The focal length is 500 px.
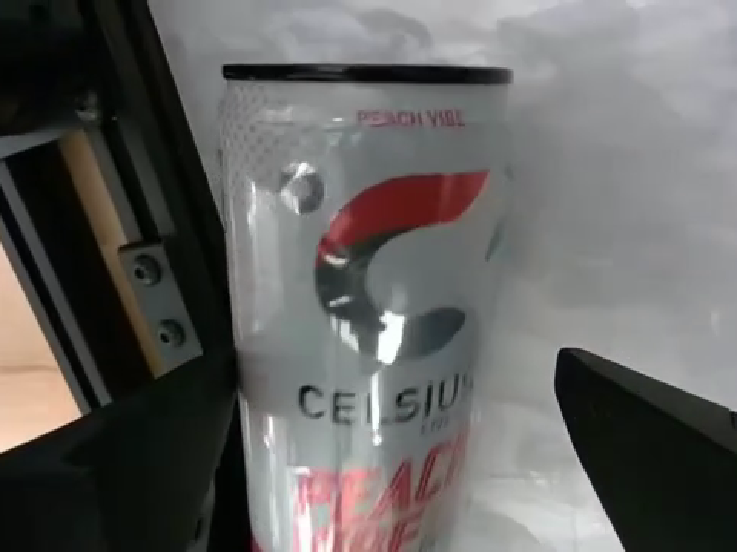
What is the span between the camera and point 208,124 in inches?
5.60

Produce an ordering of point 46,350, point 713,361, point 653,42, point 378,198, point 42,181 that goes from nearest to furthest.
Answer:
1. point 378,198
2. point 653,42
3. point 713,361
4. point 42,181
5. point 46,350

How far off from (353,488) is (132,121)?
0.344 ft

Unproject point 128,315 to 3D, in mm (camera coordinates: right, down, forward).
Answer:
(-84, 14, 169)

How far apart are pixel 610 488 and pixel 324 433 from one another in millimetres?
52

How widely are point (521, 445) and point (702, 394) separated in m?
0.049

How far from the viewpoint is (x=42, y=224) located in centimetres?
15.1

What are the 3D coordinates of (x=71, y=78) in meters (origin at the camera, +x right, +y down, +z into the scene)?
(-0.076, -0.050, 0.123)

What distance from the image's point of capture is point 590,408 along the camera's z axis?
0.094 m

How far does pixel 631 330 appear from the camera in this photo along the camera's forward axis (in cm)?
12.6

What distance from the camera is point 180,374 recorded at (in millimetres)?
88

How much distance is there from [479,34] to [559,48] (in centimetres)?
1.7

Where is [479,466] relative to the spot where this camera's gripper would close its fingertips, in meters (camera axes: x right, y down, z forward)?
(0.030, 0.040, 0.048)

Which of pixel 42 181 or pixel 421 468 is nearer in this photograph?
pixel 421 468

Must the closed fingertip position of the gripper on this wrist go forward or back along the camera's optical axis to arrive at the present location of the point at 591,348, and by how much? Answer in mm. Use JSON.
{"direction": "forward", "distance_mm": 22}

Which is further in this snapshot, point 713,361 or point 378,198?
point 713,361

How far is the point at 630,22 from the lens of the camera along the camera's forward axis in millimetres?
103

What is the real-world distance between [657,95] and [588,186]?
2.2cm

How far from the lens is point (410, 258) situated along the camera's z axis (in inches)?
3.21

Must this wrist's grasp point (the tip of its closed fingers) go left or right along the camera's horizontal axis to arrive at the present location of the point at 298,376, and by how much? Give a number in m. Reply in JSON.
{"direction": "left", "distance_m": 0.018}

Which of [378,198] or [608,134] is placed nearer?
[378,198]

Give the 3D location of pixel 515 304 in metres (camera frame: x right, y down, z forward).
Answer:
(0.039, 0.008, 0.133)

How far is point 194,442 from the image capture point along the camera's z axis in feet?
0.274

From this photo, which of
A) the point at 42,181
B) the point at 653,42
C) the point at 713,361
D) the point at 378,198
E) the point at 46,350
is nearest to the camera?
the point at 378,198

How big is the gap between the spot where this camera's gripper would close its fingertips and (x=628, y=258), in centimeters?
6.2

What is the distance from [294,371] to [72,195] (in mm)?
115

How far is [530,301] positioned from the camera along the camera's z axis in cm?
13.2
